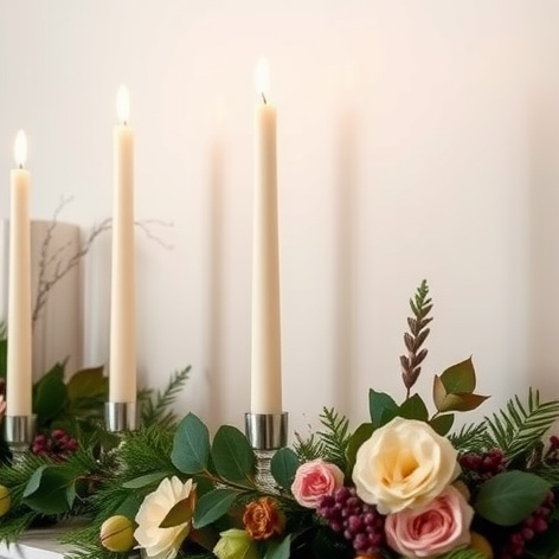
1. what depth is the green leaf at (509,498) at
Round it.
117cm.
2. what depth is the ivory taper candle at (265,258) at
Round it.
139cm.
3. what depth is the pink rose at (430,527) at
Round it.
116cm.
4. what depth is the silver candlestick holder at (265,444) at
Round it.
137cm.
